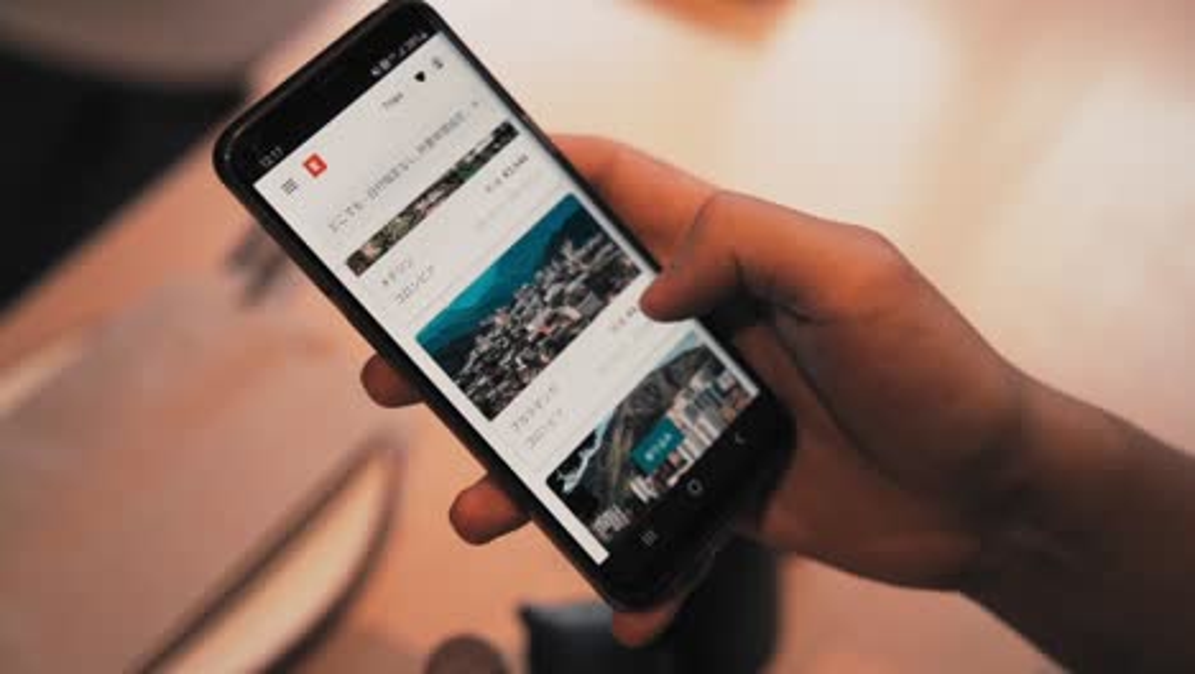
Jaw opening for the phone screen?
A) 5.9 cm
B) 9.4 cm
A)
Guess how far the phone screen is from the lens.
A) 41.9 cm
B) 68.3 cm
A)
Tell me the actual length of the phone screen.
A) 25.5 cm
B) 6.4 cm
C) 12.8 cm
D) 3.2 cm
C)
